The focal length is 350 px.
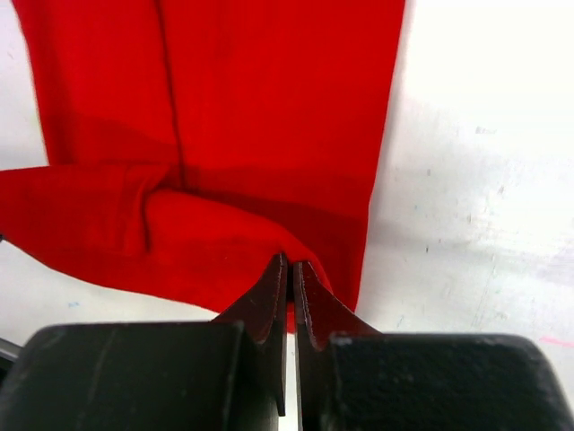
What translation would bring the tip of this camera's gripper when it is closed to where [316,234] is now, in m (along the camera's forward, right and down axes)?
(0.052, 0.014, -0.010)

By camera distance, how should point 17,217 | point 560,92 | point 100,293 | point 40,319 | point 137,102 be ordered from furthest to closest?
point 40,319
point 100,293
point 137,102
point 17,217
point 560,92

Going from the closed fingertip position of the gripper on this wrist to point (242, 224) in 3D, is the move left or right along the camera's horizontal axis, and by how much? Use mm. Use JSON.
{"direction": "left", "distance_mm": 27}

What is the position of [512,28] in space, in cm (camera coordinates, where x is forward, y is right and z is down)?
(15.0, 9.4, -8.3)

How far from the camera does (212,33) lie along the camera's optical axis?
0.620 ft

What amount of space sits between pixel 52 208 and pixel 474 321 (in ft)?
0.817

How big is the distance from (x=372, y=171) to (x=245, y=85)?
8.3 cm

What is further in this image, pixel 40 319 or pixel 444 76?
pixel 40 319

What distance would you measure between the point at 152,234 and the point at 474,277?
191 mm

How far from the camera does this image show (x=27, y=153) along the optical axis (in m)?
0.279

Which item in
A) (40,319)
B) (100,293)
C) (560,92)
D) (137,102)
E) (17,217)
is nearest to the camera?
(560,92)

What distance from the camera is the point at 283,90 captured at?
184 mm

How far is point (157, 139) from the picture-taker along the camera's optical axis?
0.224m

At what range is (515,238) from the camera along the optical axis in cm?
17.6

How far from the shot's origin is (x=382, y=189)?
0.626 feet

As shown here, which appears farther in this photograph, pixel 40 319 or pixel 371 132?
pixel 40 319

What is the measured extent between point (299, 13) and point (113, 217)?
0.156m

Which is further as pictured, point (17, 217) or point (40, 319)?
point (40, 319)

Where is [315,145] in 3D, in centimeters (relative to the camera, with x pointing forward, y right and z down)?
(18.7, 1.1, -4.0)

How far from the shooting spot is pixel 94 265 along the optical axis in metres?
0.230

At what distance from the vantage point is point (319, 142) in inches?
7.34

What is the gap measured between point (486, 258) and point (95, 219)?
0.224 metres

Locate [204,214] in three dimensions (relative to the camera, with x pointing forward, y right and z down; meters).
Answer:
(0.206, -0.053, -0.004)

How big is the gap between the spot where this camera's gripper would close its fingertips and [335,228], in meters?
0.056

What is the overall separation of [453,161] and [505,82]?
0.132 feet

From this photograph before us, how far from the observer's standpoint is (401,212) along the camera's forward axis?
19.1 cm

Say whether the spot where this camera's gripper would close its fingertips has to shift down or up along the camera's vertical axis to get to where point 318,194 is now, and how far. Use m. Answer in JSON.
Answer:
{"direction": "up", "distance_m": 0.033}
